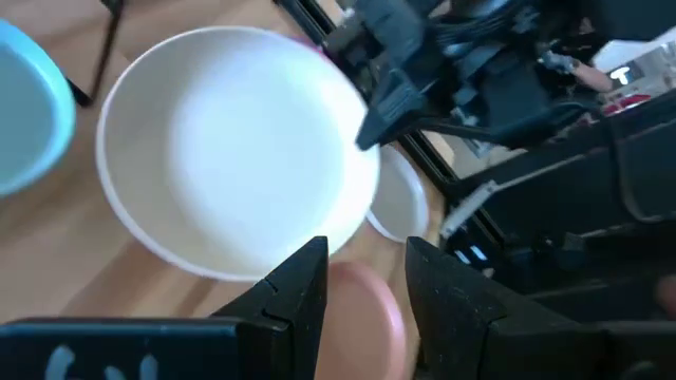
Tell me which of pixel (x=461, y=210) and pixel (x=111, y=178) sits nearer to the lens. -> That's pixel (x=111, y=178).
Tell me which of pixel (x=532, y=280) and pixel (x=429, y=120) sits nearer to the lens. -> That's pixel (x=429, y=120).
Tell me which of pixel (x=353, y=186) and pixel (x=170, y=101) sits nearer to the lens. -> That's pixel (x=170, y=101).
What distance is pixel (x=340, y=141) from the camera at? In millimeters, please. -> About 295 millimetres from the camera.
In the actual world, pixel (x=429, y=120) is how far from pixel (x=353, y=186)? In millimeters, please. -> Somewhere around 81 millimetres.
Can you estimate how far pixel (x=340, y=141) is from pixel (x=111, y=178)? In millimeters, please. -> Approximately 169 millimetres.
